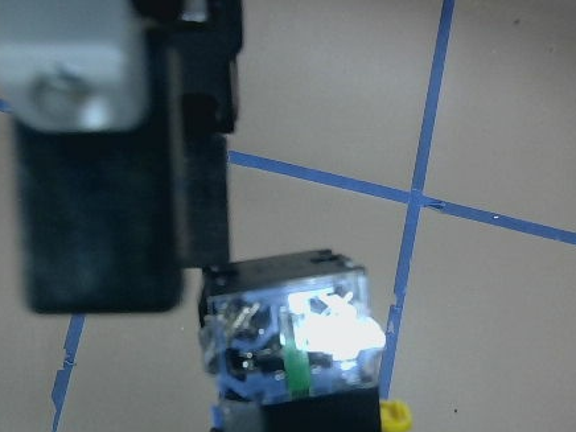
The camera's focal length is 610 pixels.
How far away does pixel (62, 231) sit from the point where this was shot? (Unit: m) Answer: Roughly 0.103 m from the viewpoint.
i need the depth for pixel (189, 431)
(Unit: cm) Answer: Depth: 44.8 cm.
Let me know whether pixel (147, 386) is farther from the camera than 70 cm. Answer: no
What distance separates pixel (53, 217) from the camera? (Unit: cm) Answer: About 10.2 cm.
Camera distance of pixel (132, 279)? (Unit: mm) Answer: 105 mm, roughly.
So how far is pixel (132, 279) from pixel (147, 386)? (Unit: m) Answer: Approximately 0.373 m.
